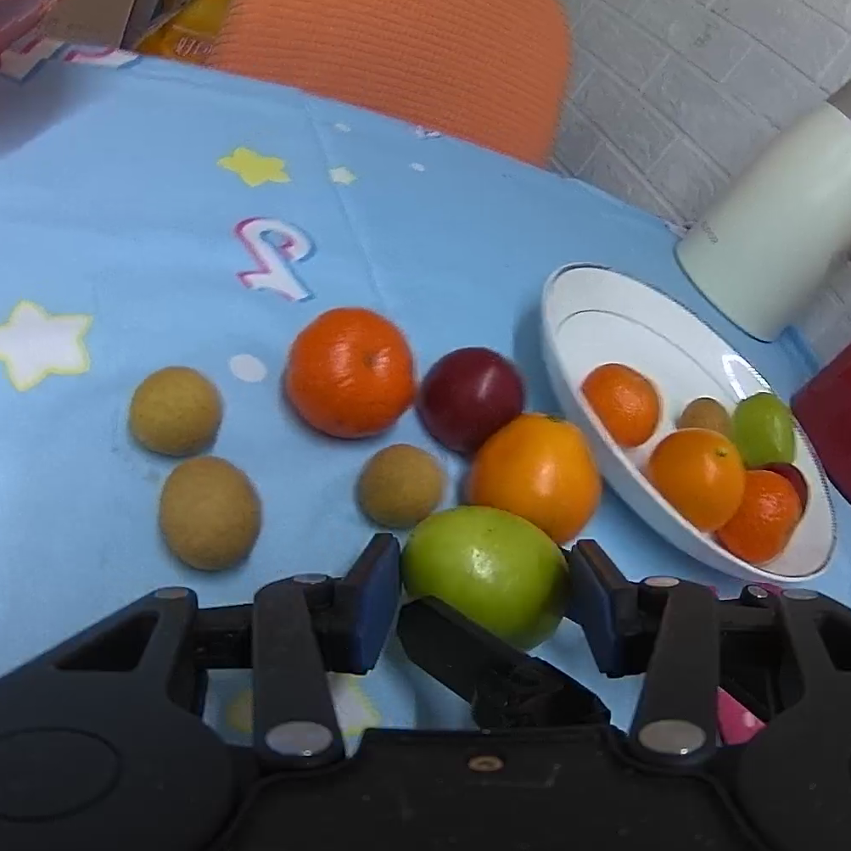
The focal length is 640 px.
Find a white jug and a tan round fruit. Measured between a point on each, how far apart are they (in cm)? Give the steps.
White jug: pixel (807, 207), depth ≈ 45.1 cm
Tan round fruit: pixel (401, 483), depth ≈ 18.1 cm
Difference across the image ≈ 33.8 cm
Depth difference = 45.1 - 18.1 = 27.0 cm
Straight-line distance = √(difference across the image² + depth difference²) = √(33.8² + 27.0²) = 43.3 cm
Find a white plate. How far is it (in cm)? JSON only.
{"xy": [599, 315], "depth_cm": 34.6}
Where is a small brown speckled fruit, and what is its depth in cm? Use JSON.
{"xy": [208, 502], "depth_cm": 13.8}
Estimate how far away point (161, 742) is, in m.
0.05
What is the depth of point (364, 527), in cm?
18.7
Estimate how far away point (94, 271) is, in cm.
18.8
